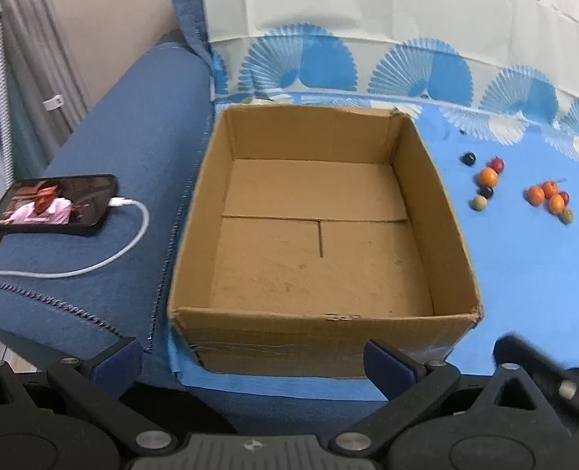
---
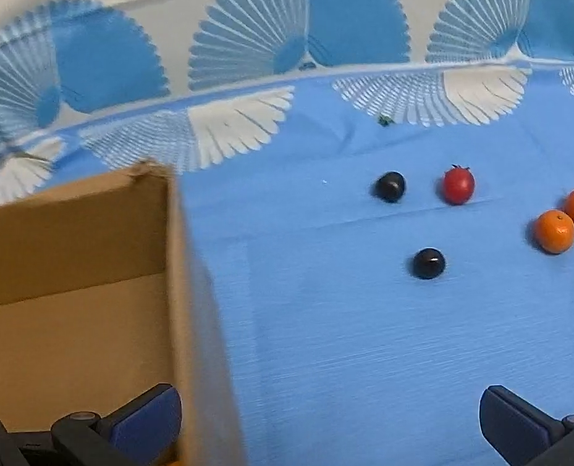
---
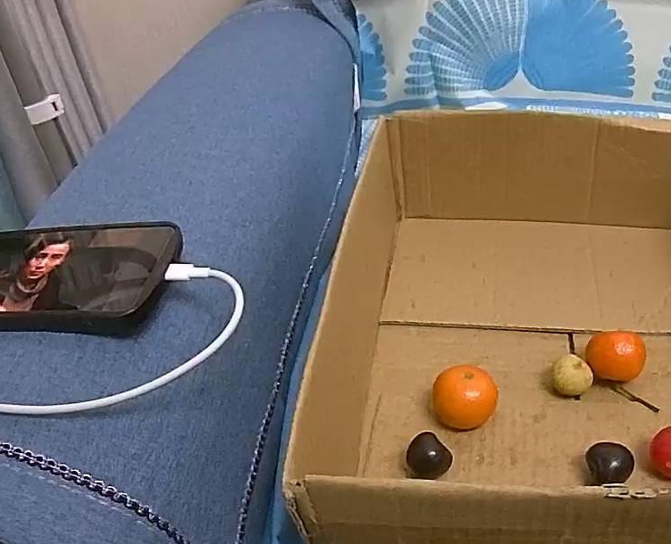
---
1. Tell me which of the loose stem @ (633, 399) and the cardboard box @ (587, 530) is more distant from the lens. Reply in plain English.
It would be the loose stem.
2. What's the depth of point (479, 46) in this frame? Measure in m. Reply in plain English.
Looks like 0.705 metres.
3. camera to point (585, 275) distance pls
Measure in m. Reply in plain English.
0.477 metres from the camera.
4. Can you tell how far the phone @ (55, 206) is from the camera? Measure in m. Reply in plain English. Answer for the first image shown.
0.289 metres or so.
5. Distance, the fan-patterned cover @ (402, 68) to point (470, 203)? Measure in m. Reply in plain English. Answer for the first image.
Looks like 0.351 metres.
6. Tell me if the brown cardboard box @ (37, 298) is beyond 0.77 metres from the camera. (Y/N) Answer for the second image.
N.
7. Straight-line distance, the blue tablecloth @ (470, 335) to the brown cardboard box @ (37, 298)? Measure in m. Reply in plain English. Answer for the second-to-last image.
0.347 metres or so.
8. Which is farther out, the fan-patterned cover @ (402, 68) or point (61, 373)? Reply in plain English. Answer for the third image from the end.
The fan-patterned cover @ (402, 68).
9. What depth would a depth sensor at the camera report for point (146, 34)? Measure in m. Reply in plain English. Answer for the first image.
It's 0.771 metres away.
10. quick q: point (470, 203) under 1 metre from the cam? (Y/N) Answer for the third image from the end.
Y.
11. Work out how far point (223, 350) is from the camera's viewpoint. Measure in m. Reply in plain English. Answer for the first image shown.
It's roughly 0.304 metres from the lens.
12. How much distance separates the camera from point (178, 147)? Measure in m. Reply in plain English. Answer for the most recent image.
Estimated at 0.469 metres.
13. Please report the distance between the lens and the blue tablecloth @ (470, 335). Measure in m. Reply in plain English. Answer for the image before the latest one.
Maybe 0.313 metres.
